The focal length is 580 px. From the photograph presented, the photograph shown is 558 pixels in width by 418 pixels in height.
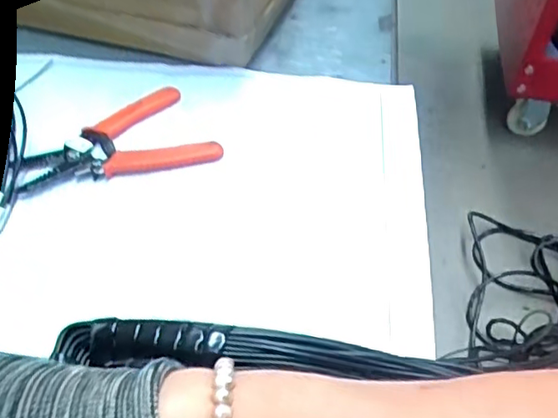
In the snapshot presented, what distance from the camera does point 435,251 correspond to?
0.94 meters

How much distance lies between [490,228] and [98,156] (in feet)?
2.48

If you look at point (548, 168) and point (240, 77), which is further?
point (548, 168)

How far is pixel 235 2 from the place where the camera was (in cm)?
49.2

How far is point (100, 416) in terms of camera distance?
0.617 feet

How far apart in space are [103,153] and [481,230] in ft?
2.43

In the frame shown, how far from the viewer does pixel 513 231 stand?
100.9 centimetres

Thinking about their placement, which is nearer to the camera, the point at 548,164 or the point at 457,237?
the point at 457,237

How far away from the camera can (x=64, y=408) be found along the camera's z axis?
0.19m

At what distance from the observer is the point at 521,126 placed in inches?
48.44

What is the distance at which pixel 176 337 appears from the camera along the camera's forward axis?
1.027 ft

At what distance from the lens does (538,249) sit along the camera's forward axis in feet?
3.23

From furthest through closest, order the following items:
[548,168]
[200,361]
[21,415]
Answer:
[548,168], [200,361], [21,415]

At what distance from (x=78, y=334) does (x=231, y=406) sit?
0.485 feet

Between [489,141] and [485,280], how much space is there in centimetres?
37.6

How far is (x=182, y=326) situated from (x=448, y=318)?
27.23 inches

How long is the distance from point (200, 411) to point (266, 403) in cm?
2.2

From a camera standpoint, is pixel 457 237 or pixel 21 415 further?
pixel 457 237

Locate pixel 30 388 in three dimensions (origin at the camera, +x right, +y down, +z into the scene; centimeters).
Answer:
(-8.4, 6.0, 19.4)

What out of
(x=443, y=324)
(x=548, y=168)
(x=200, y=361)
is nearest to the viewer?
(x=200, y=361)

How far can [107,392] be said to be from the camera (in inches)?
7.74

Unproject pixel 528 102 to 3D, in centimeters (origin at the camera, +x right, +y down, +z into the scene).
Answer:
(51.3, -21.9, 118.7)

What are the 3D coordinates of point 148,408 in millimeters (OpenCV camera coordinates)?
(-43, 65, 188)
